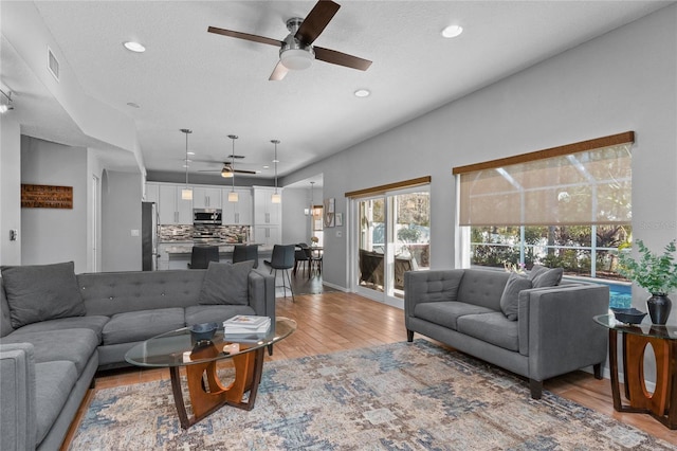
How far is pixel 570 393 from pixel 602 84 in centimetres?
247

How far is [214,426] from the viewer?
224cm

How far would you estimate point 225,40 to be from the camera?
3.02m

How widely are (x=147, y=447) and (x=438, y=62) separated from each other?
12.1 ft

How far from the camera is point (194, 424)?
88.2 inches

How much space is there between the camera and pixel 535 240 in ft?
12.2

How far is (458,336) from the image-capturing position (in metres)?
3.29

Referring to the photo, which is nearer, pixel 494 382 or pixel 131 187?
pixel 494 382

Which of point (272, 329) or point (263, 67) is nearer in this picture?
point (272, 329)

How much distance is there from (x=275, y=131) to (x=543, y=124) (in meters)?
3.89

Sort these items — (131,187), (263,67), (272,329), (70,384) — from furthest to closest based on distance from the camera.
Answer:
1. (131,187)
2. (263,67)
3. (272,329)
4. (70,384)

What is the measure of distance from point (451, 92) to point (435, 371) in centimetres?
300

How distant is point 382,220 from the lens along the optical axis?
20.3ft

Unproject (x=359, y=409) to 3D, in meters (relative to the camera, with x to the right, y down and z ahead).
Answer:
(0.14, 1.25, 2.46)

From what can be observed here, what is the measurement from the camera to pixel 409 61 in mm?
3387

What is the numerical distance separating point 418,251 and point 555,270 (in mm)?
2494

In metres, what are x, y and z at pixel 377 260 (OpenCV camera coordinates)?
(0.68, 0.62, 6.35)

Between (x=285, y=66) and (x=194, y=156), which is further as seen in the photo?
(x=194, y=156)

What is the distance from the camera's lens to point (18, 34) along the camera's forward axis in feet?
7.66

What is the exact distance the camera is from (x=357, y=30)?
2.86 metres

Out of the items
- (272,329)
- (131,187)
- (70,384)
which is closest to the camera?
(70,384)

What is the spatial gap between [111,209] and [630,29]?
7.93 meters

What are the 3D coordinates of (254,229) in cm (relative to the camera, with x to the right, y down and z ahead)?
(-241, 11, 1039)
